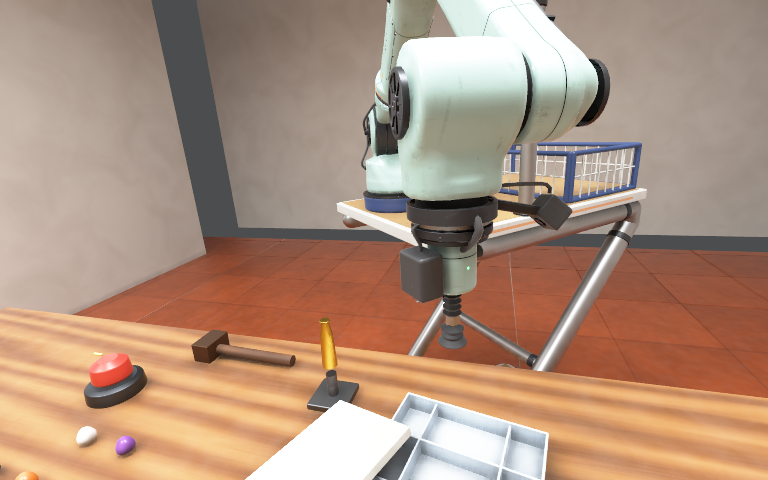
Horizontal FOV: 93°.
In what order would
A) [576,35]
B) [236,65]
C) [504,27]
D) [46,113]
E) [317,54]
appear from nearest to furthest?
[504,27]
[46,113]
[576,35]
[317,54]
[236,65]

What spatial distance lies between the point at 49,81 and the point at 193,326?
1975 millimetres

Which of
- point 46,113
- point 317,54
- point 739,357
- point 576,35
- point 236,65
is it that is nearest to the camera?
point 739,357

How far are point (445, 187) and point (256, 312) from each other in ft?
8.273

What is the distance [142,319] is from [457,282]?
9.506 feet

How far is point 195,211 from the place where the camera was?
376.0cm

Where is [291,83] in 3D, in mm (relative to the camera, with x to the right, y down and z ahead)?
(-1063, -1799, 4170)

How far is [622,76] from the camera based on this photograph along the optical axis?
10.749ft

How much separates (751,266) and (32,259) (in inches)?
202.68

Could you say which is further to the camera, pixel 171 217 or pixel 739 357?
pixel 171 217

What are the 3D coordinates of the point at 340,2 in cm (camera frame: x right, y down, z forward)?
(-45.1, -246.4, 376.4)

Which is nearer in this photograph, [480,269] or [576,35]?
[480,269]

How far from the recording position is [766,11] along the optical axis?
2.888 meters

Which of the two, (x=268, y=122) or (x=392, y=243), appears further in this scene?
(x=268, y=122)

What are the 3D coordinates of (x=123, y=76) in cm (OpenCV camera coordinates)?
(-215.5, -135.2, 300.1)

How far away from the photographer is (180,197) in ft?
11.731

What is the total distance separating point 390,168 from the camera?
857 mm

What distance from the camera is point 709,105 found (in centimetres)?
316.3

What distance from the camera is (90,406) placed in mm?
557

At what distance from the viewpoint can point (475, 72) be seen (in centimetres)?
22.2

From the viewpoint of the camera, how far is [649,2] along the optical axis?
307.3 cm

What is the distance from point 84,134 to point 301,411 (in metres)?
3.238

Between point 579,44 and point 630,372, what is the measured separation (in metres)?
2.945
